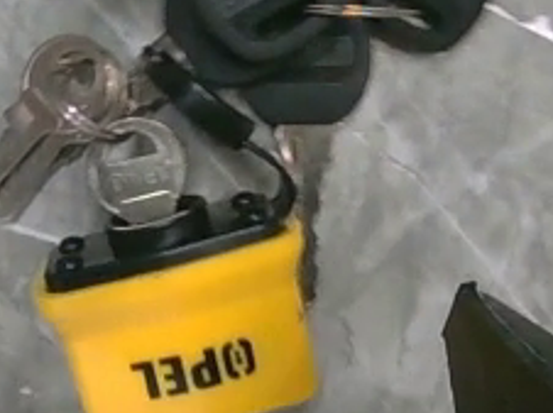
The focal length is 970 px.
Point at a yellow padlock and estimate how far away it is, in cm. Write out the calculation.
Pixel: (179, 321)
Opposite edges: (68, 358), (297, 285)
Size in the image = sqrt((297 - 68)^2 + (358 - 285)^2) = 240 px
Real size: about 4.3 cm
Distance = focal length * real size / size in the image = 970 * 4.3 / 240 = 17.4 cm
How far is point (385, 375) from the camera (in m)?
0.203
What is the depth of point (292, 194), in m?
0.181
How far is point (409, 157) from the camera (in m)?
0.196
